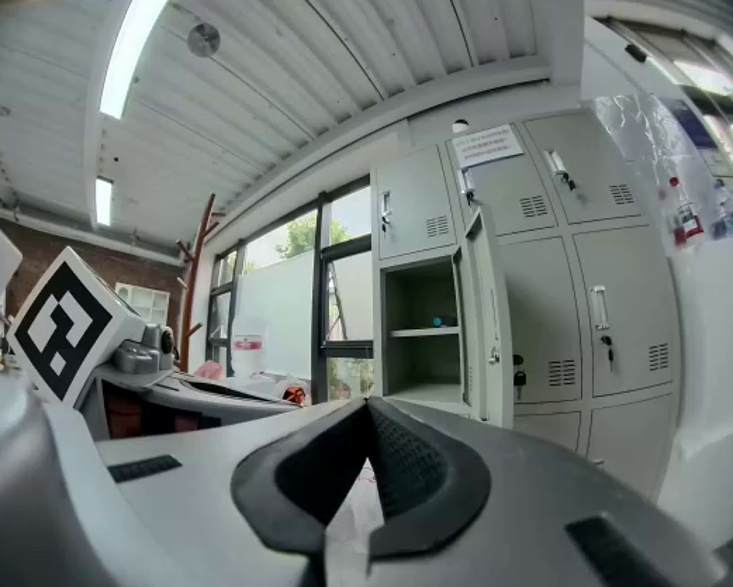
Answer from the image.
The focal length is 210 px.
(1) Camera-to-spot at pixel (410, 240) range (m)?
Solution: 0.671
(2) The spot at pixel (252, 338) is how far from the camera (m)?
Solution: 1.384
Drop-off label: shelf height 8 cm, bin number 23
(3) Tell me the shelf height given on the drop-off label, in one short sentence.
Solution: The shelf height on the label is 8 cm.
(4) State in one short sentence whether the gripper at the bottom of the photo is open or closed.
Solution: The gripper is closed, with its finger tips meeting.
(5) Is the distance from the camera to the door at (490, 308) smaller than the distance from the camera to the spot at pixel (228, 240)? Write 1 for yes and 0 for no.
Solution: 1
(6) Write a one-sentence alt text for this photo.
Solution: A wide-angle view from a gripper shows grey metal lockers beside windows in a room with a white ribbed ceiling.
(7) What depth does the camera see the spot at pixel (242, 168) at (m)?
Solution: 1.921
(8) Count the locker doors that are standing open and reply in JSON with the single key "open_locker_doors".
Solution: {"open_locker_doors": 1}
